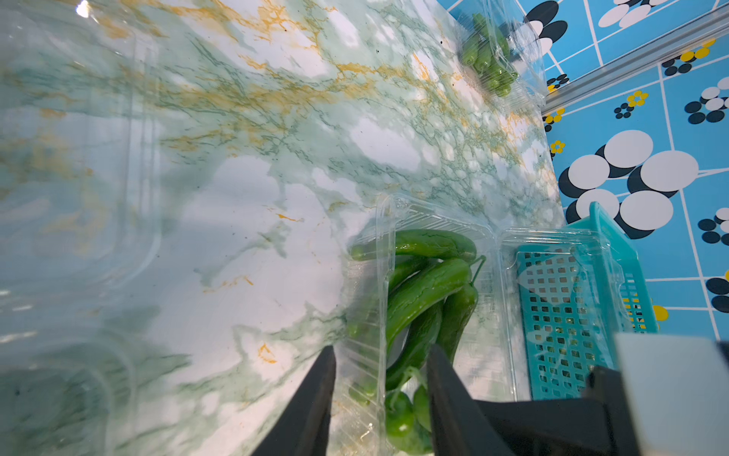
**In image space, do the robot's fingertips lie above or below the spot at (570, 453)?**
above

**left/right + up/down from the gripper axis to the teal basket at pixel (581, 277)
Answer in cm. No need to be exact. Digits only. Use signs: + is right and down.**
23, 11

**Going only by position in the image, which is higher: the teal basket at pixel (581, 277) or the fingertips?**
the teal basket at pixel (581, 277)

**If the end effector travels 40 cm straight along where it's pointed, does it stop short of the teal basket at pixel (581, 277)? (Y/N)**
N

